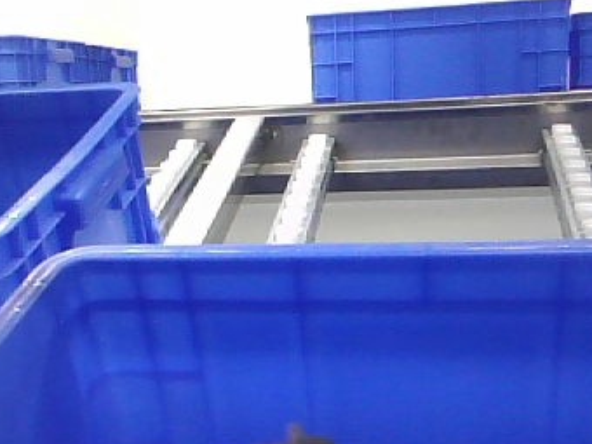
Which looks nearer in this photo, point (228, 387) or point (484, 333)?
point (484, 333)

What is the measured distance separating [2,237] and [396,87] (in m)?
1.062

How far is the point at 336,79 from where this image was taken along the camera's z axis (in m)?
1.517

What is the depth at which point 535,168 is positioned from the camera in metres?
1.091

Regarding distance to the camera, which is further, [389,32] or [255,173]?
[389,32]

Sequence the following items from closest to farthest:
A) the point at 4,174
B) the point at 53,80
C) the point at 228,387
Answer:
the point at 228,387 < the point at 4,174 < the point at 53,80

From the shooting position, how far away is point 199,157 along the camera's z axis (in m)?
1.130

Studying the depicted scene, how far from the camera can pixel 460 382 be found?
0.485m

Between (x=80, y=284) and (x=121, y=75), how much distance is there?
1650 mm

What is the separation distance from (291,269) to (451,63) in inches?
42.55

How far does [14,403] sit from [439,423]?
24.0 cm

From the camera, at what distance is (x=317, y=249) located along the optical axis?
18.40 inches

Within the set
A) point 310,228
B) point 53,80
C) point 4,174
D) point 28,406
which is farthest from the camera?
point 53,80

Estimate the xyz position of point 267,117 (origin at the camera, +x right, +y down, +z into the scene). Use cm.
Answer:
(-3.8, -13.8, 114.6)

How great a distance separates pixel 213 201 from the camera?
915mm

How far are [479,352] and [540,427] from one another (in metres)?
0.062

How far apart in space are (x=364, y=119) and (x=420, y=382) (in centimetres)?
68.3

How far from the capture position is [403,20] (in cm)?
147.7

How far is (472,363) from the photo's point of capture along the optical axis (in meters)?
0.478

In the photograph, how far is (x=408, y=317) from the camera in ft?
1.544

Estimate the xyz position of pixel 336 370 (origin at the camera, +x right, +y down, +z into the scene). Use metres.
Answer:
(0.024, 0.086, 0.493)

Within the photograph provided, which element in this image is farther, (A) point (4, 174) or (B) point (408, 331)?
(A) point (4, 174)

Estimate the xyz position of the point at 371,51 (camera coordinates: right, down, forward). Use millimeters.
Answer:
(129, -291, 1496)
